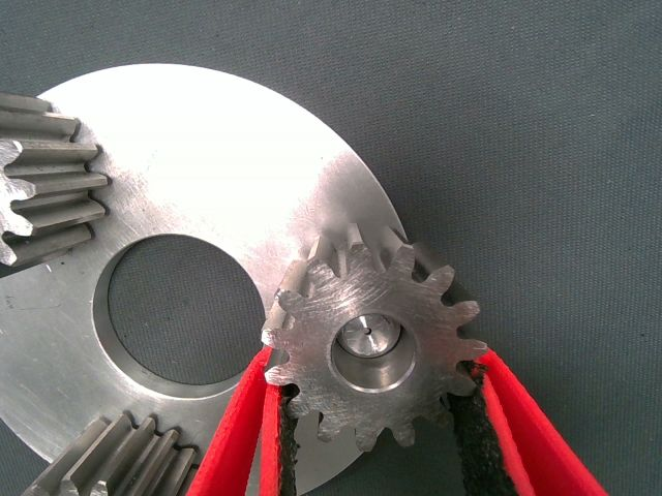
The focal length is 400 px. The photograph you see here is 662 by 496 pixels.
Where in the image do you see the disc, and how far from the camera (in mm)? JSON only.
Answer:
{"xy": [228, 165], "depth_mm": 102}

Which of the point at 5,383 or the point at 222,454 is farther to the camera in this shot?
the point at 5,383

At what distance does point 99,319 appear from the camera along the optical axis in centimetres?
11.6

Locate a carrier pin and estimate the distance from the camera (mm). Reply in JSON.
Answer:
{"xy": [369, 335], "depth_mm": 83}

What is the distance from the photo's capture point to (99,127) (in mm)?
101

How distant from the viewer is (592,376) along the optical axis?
122mm

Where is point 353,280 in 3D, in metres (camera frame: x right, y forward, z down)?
(0.003, 0.070, 0.004)

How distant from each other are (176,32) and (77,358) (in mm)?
96

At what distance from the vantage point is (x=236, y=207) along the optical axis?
0.343ft

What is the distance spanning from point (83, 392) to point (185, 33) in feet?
0.350

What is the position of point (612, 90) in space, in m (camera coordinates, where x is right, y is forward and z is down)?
(0.073, 0.102, -0.043)

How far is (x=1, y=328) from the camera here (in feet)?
0.375

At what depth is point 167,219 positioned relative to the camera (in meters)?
0.106

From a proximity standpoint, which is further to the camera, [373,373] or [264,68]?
[264,68]

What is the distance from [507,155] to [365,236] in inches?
1.74

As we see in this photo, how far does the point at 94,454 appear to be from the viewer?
0.102 m

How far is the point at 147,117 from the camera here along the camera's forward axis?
0.100 meters

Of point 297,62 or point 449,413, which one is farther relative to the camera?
point 297,62
